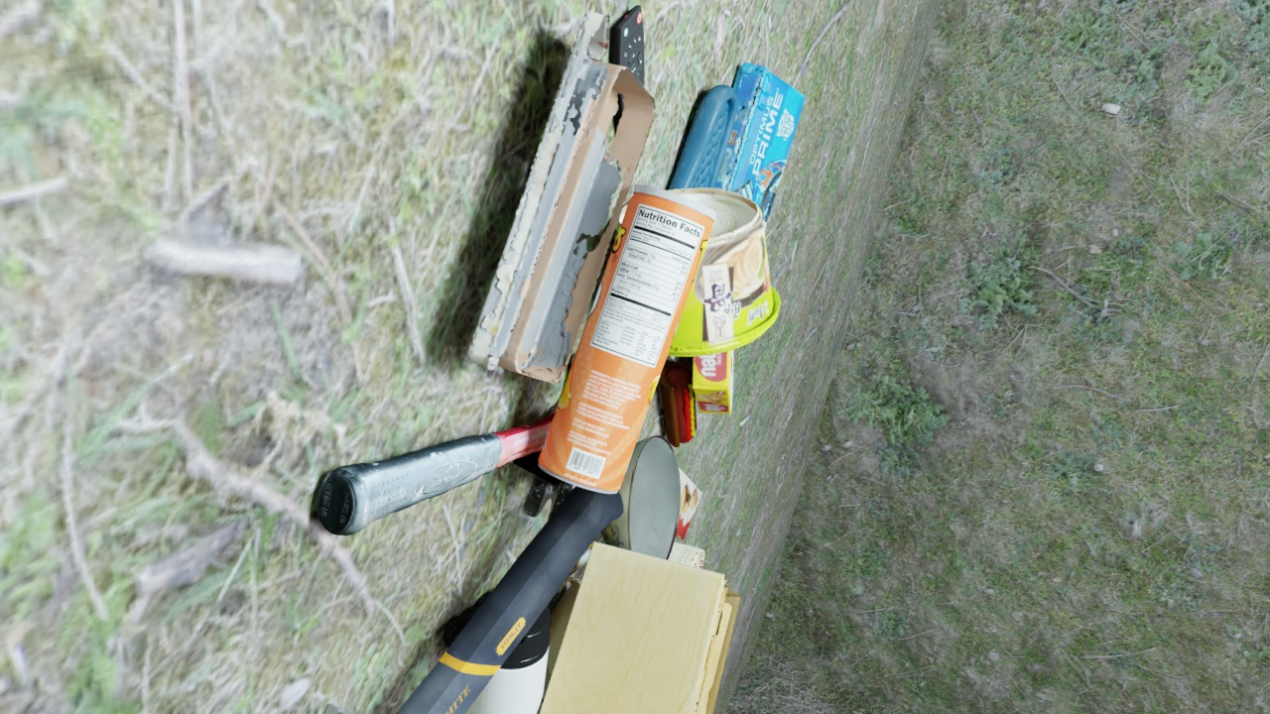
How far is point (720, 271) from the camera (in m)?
0.699
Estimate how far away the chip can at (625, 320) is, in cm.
64.9
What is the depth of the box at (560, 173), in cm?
58.1
